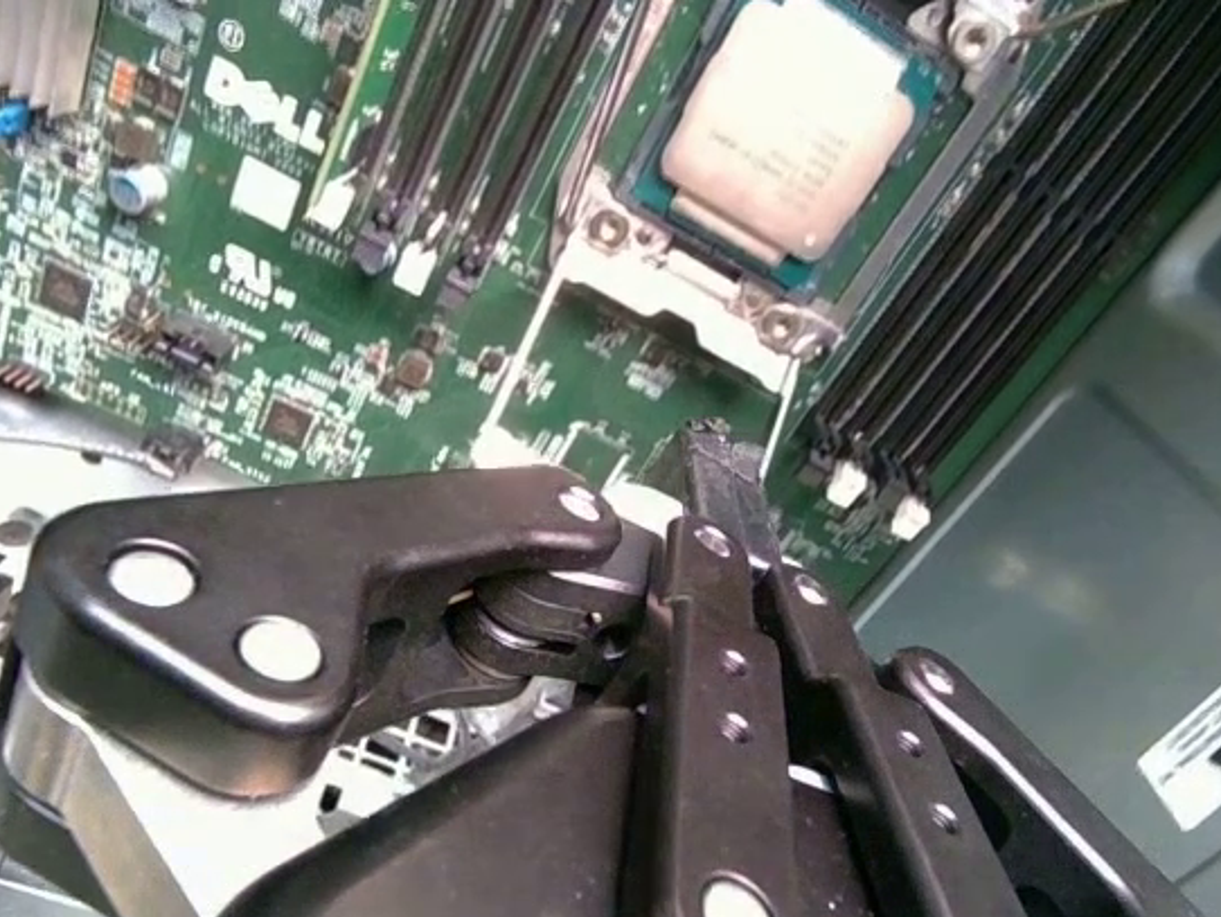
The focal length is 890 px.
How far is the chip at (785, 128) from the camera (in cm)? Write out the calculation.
Physical span ≈ 4.3 cm
Endpoints: (701, 78), (875, 183)
Apparent span = sqrt((875 - 701)^2 + (183 - 78)^2) = 203 px
Distance = focal length * physical span / apparent span = 890 * 4.3 / 203 = 18.9 cm
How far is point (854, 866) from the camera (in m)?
0.085
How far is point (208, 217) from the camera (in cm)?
20.4
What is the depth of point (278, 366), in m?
0.224
